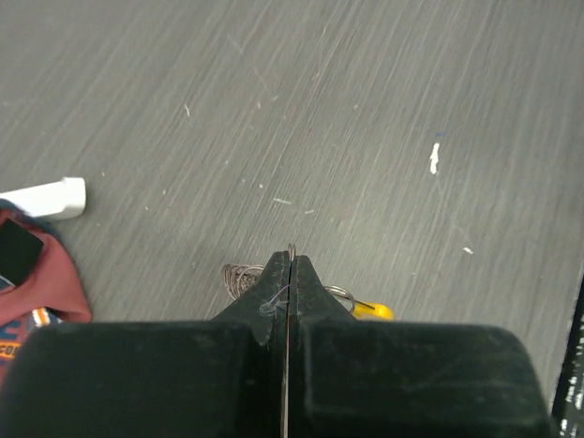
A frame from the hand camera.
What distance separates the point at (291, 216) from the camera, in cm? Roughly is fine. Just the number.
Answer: 33
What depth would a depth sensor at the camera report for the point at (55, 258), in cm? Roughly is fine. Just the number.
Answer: 31
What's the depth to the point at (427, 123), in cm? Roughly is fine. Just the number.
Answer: 36
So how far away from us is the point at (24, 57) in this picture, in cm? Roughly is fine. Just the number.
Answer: 39
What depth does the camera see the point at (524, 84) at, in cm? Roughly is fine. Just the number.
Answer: 37
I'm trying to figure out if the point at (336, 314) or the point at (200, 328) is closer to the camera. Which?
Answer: point at (200, 328)
